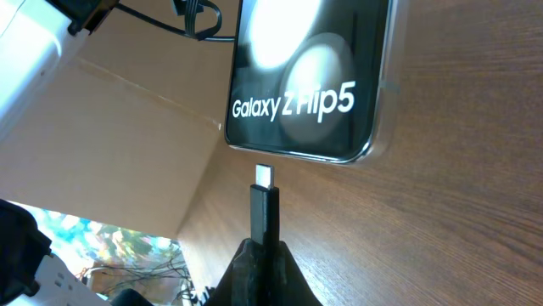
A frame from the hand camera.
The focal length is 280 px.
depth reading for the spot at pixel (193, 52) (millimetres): 829
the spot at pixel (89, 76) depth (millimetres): 724
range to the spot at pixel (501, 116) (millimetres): 271
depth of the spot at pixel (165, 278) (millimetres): 2426
